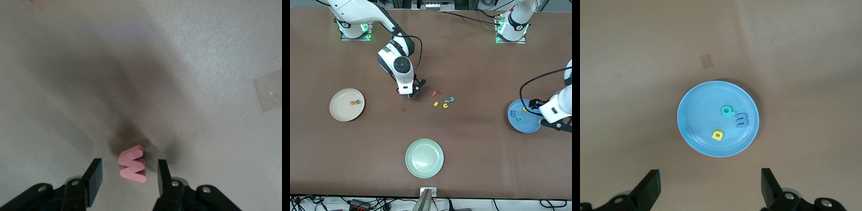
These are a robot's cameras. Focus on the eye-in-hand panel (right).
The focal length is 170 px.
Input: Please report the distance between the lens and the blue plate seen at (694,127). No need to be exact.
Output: Around 44 cm.
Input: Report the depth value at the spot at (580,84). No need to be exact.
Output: It's 44 cm away.
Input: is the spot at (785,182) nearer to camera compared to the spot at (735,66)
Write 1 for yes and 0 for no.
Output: 0
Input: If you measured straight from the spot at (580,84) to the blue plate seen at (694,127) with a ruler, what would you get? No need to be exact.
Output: They're about 32 cm apart.
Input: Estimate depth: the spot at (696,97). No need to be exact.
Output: The spot at (696,97) sits about 41 cm away.
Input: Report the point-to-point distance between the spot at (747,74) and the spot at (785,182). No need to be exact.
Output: 33 cm or so.
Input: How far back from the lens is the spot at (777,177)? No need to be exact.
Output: Depth: 48 cm.
